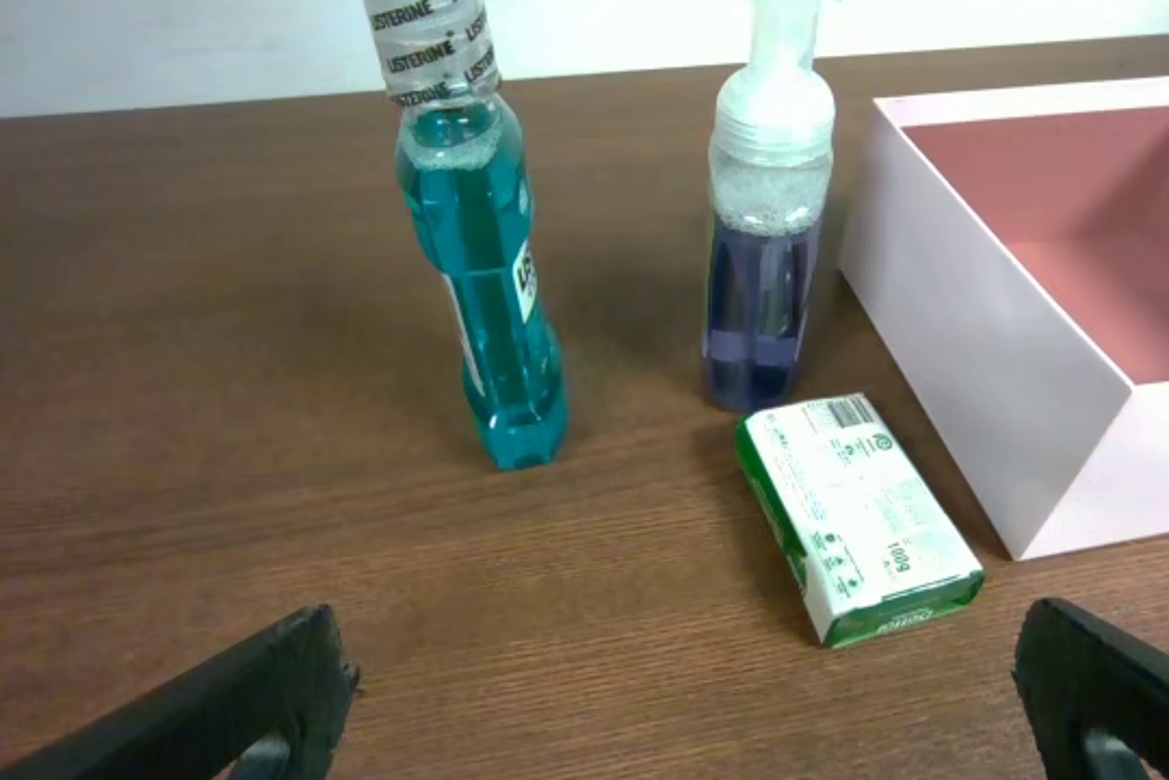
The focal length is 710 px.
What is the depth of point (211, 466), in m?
0.29
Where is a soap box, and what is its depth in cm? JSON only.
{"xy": [888, 570], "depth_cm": 22.6}
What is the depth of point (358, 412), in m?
0.31
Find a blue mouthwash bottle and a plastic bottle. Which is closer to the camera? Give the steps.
Blue mouthwash bottle: pixel (460, 150), depth ≈ 19.4 cm
Plastic bottle: pixel (771, 133), depth ≈ 23.3 cm
Compare the depths: 19.4 < 23.3
Answer: blue mouthwash bottle
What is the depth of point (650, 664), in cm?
23.6
